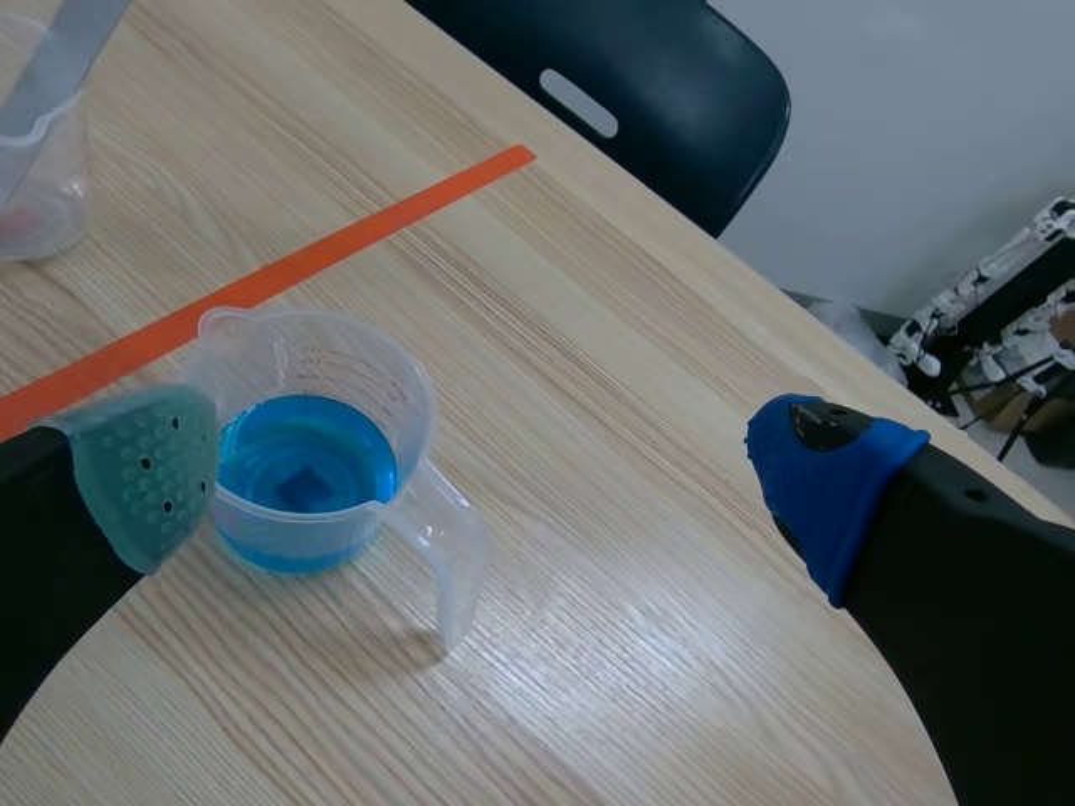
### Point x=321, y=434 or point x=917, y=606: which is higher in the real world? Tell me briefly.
Point x=917, y=606 is higher.

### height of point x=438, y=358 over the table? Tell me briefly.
It's 0.0 centimeters up.

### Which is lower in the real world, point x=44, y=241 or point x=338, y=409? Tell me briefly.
It's point x=44, y=241.

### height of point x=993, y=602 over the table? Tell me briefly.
Its height is 26.1 centimeters.

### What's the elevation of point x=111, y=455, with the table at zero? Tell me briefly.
Its height is 21.8 centimeters.

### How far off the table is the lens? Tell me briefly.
It's 30.9 centimeters up.

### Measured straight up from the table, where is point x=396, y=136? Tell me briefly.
Its height is 0.0 centimeters.

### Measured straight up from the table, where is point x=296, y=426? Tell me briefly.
It's 3.4 centimeters up.

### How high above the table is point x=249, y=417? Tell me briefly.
It's 3.8 centimeters up.

